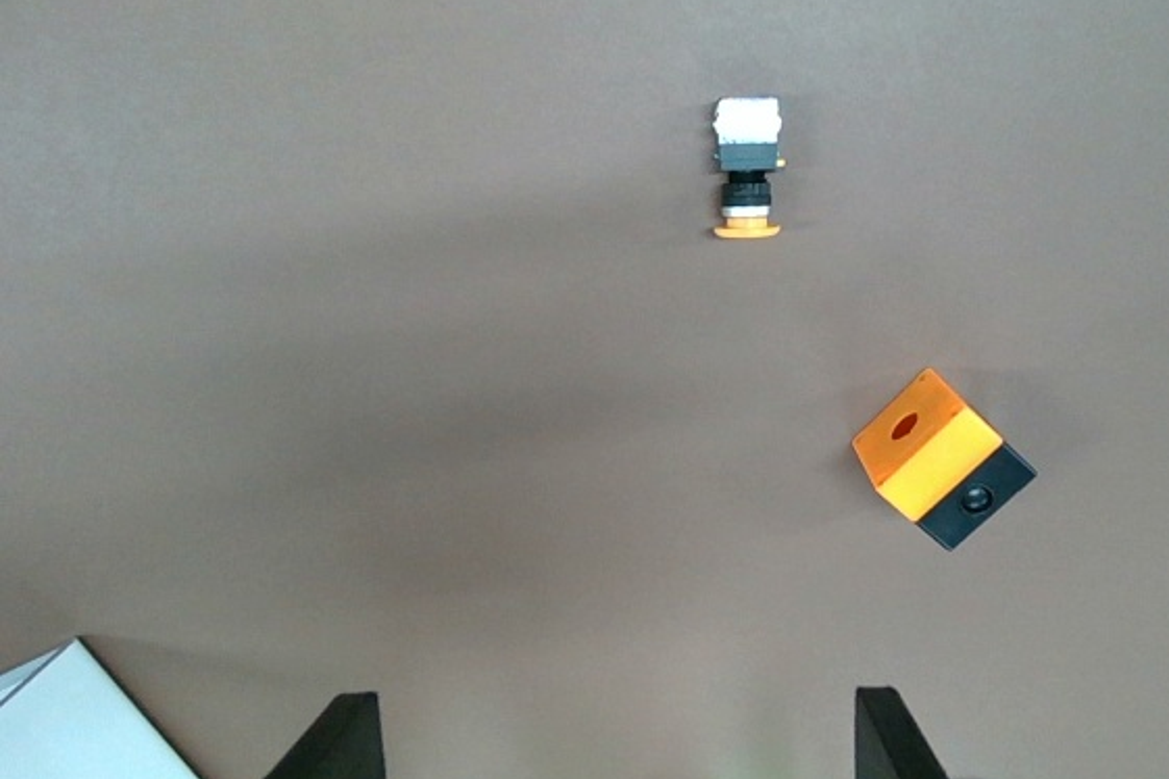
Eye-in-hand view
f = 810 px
### How wide does the hand have to open to take the block at (938,461) (m)? Roughly is fine.
My estimate is 0.09 m.

